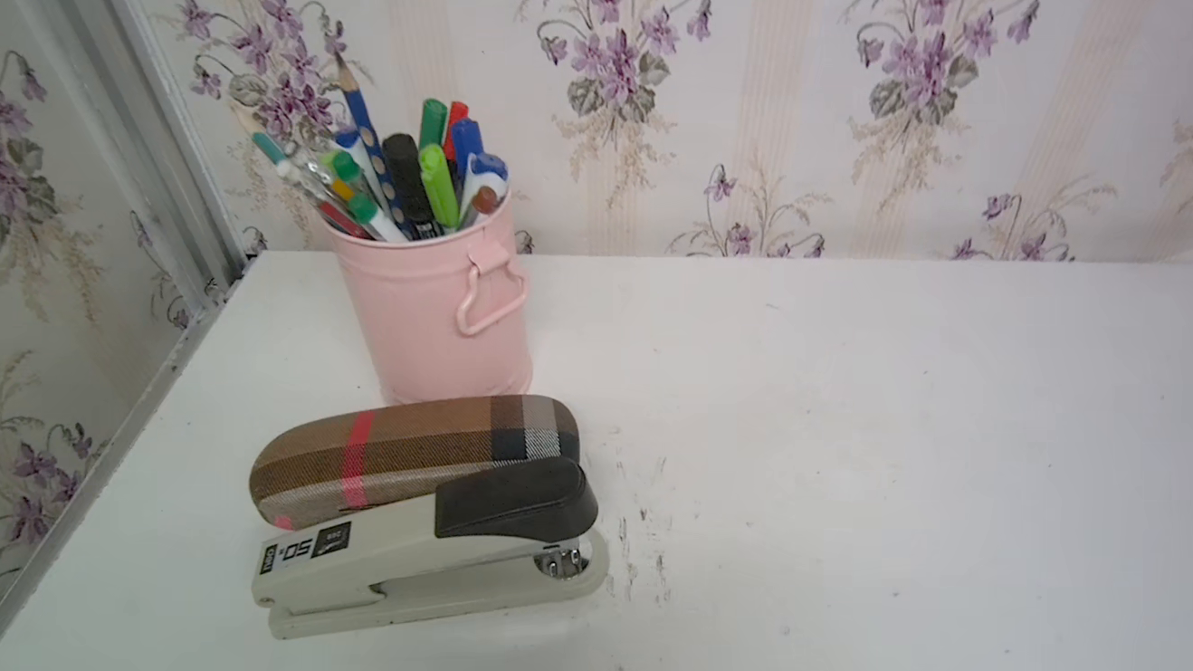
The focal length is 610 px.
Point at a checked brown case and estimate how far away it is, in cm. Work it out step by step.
Position in the image: (410, 455)
Edge pixels: (250, 488), (570, 411)
Span in pixels = √((570 - 250)² + (488 - 411)²) = 329 px
Actual span ≈ 15.4 cm
Depth = focal length · actual span / span in pixels = 610 · 15.4 / 329 = 28.6 cm
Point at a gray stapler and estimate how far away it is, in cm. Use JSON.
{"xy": [428, 559], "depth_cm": 25.4}
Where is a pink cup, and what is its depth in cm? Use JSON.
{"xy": [437, 314], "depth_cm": 29.2}
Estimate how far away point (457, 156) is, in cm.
30.4
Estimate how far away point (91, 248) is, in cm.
39.2
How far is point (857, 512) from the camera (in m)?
0.314
